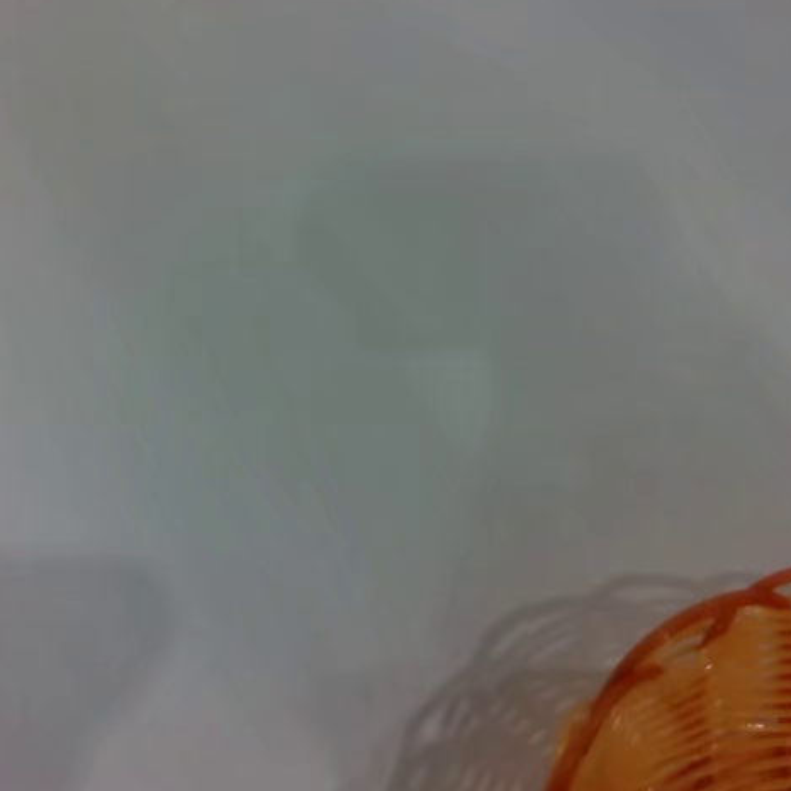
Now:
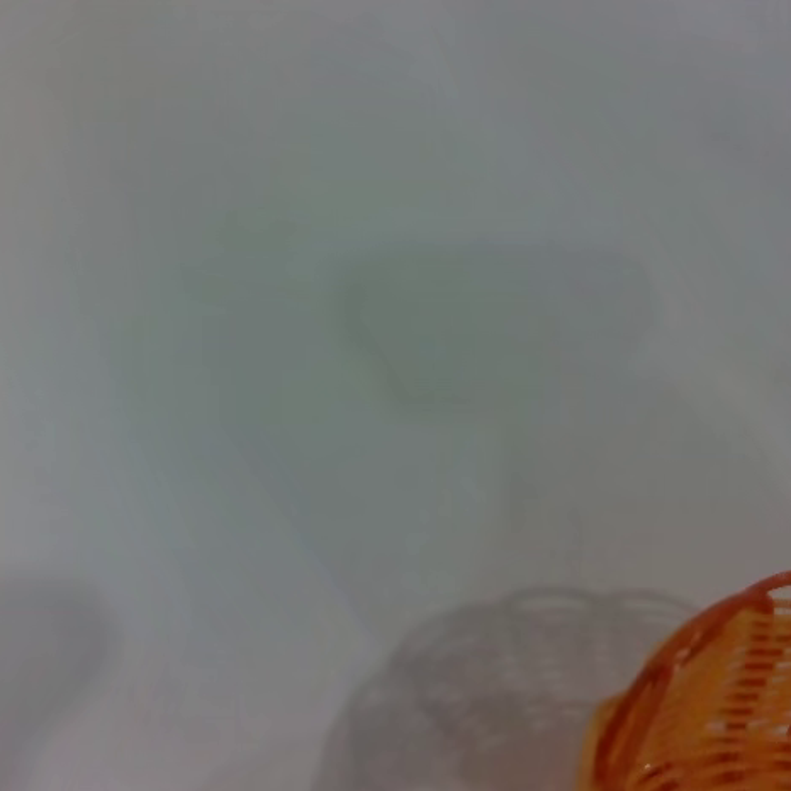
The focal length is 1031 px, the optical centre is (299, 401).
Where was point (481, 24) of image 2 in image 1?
out of view
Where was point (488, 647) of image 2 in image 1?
[526, 507]
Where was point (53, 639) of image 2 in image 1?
[63, 536]
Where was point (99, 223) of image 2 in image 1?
[62, 94]
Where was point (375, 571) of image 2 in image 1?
[400, 438]
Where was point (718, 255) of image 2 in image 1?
[730, 81]
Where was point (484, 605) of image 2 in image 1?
[518, 463]
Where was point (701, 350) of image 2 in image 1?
[722, 181]
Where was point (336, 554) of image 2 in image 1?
[357, 424]
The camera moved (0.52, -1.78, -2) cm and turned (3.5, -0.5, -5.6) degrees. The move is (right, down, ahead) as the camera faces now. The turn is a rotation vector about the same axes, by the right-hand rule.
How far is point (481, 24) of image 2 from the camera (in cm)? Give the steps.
Same point in image 1: out of view, so can't triangulate
Depth ≈ 37.7 cm
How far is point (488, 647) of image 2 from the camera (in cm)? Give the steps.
Same point in image 1: (526, 507)
Lens distortion: small
With the camera's turn undone = (526, 507) rotated by (-3.5, 0.5, 5.6) degrees = (523, 594)
Disparity in y = 594 − 647 = -53 px
Pixels from centre = 594 − 401 = 193 px
Depth = (focal length × move down − pixels from centre × move ahead) / disparity = (1031 × (-1.78) − 193 × (-2)) / (-53) = (-1835.18 − (-386)) / (-53) = -1449.18 / (-53) = 27.3 cm
